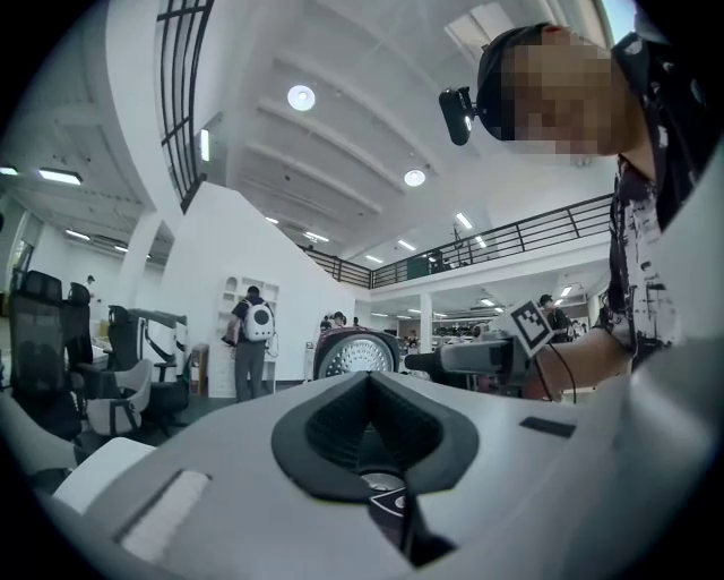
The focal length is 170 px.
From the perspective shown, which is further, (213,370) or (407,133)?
(407,133)

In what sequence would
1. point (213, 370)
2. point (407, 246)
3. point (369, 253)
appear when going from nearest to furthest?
point (213, 370)
point (407, 246)
point (369, 253)

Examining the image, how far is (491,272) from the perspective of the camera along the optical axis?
340.2 centimetres

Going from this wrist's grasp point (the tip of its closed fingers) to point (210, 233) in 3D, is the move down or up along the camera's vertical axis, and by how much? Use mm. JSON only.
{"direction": "up", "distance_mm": 1064}

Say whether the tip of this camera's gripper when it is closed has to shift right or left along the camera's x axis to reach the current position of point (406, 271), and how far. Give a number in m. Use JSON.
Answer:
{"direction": "right", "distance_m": 1.453}

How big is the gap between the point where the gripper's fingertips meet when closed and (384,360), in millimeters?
431

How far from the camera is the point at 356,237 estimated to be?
8510 mm

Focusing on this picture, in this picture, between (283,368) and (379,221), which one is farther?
(379,221)

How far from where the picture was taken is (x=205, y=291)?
225.5cm

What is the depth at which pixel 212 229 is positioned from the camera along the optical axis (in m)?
2.473

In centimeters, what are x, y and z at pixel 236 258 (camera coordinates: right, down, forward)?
(-233.2, -54.8, 269.3)

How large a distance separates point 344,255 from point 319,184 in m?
4.203

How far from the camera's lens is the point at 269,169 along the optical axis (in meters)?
4.880

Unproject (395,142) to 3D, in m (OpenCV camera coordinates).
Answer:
(0.923, -4.379, 4.153)

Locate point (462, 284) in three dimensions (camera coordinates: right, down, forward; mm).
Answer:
(2464, -96, 3981)

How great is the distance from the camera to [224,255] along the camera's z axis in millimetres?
2558

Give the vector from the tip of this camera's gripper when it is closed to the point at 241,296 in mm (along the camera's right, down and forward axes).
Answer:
(-2104, 75, 2448)

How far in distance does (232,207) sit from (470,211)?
715.4 cm

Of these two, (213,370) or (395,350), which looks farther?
(213,370)

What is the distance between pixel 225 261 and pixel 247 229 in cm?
78.7

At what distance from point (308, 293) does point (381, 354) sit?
10.919 feet

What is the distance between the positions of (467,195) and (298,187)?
6002 mm

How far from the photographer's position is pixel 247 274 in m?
2.770

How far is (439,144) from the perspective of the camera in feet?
12.624

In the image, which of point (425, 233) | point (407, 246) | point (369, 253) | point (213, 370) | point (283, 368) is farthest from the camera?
point (369, 253)

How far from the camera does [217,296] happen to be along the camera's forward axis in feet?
7.783

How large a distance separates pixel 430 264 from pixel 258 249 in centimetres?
478.7
